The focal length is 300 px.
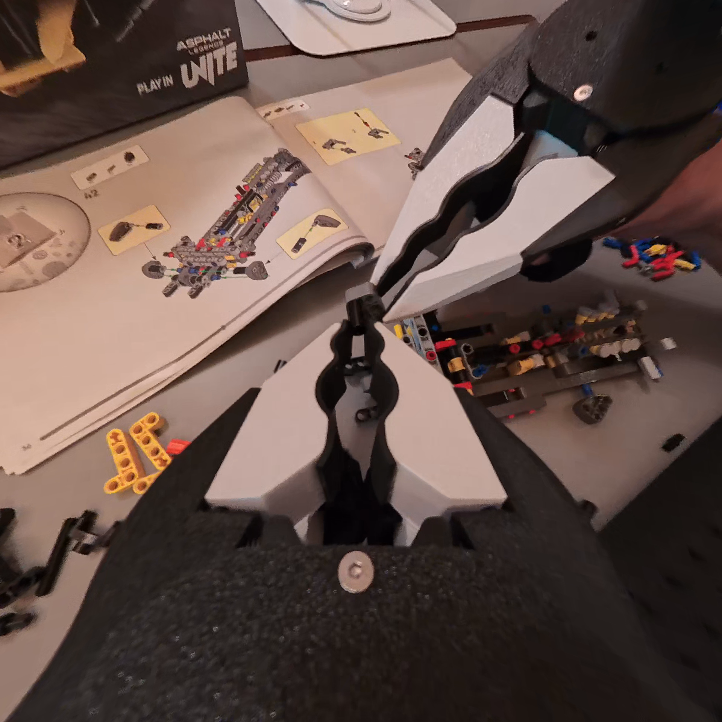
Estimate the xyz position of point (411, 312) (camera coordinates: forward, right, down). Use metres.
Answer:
(0.145, 0.024, -0.023)

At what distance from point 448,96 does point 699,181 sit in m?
0.287

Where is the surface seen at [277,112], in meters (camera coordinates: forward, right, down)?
(0.278, -0.076, -0.228)

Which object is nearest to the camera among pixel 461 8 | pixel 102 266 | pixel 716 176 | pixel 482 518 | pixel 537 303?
pixel 482 518

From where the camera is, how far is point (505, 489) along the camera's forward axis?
67 millimetres

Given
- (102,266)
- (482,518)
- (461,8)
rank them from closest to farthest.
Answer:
(482,518) → (102,266) → (461,8)

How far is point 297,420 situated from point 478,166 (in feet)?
0.431

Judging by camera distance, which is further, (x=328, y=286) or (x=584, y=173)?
(x=328, y=286)

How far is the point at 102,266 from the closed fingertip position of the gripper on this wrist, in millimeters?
185

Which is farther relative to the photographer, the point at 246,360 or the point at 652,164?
the point at 246,360

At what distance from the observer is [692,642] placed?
0.481 feet

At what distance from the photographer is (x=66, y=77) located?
0.210 metres

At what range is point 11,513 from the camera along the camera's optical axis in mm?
147

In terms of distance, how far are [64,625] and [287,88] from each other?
0.427 meters

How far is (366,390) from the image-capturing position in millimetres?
175

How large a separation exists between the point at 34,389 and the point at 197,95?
0.273 m

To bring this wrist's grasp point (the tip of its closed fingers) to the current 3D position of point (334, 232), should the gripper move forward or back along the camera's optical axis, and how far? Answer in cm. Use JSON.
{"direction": "forward", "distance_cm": 5.0}

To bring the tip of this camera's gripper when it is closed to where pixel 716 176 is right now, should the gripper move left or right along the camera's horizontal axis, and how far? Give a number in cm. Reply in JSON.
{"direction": "right", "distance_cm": 15.7}

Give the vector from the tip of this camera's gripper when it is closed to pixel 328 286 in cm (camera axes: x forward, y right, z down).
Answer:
(6.9, -2.4, -4.0)

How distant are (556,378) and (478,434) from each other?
0.166m

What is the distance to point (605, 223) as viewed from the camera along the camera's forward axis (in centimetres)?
11.1

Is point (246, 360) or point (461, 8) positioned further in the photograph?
point (461, 8)

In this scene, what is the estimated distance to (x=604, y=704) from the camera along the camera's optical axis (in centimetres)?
3.8

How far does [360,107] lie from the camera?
0.981ft

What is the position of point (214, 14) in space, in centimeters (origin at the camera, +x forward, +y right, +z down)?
(24.0, -11.6, -27.4)

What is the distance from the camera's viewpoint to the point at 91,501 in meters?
0.155

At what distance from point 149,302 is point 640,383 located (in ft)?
1.147
